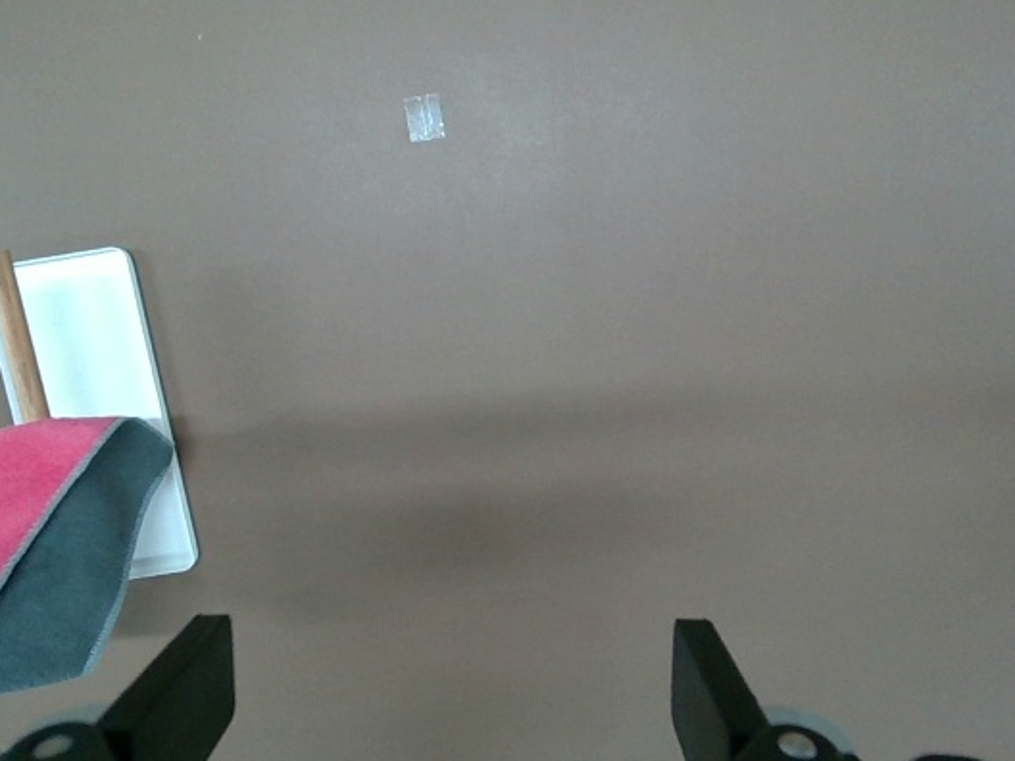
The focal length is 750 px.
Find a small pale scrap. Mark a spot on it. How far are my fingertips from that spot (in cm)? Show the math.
Where the fingertips would meet: pixel (457, 632), depth ≈ 16.4 cm
Small pale scrap: pixel (425, 116), depth ≈ 50.9 cm
Forward = object depth − fingertip depth = 50.9 − 16.4 = 34.5 cm
Right of the fingertips ≈ -4.3 cm
Down from the fingertips ≈ -22.2 cm
Total distance = √(forward² + right² + down²) = √(34.5² + (-4.3)² + (-22.2)²) = 41.3 cm
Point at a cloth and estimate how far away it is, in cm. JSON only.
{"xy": [27, 554], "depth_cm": 42.5}
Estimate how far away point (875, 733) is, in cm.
57.5
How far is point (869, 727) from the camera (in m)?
0.575
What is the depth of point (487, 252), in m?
0.522
